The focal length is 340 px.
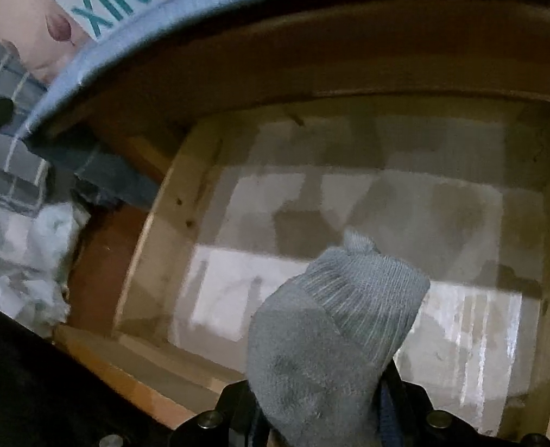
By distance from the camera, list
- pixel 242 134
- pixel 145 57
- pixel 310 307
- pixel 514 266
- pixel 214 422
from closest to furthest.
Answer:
1. pixel 214 422
2. pixel 310 307
3. pixel 145 57
4. pixel 514 266
5. pixel 242 134

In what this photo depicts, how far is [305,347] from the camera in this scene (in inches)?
3.52

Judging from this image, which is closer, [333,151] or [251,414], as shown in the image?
[251,414]

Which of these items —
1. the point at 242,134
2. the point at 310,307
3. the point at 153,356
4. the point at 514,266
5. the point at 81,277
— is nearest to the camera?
the point at 310,307

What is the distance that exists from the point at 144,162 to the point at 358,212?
23.0cm

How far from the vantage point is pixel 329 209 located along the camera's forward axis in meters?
0.305

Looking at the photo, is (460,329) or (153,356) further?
(153,356)

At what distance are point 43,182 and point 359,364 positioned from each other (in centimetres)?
97.4

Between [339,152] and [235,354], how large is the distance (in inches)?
8.67

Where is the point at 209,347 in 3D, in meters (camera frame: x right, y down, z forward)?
(-0.066, 0.117, 0.305)

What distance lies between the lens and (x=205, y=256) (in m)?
0.356

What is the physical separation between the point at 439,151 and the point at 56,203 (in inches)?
42.32

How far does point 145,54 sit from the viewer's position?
5.03 inches

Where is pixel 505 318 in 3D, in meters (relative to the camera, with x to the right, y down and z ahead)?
(0.165, 0.064, 0.192)

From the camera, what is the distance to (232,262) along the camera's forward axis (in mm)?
334

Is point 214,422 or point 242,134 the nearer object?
point 214,422

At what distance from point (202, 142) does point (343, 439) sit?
1.138 feet

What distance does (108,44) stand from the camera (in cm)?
12.6

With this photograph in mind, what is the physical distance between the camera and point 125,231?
932 mm

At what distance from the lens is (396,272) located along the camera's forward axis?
0.102 meters

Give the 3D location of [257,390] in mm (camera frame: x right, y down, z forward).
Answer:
(-6, 47, 86)

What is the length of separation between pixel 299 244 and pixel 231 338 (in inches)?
4.27

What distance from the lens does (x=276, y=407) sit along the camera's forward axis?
84mm
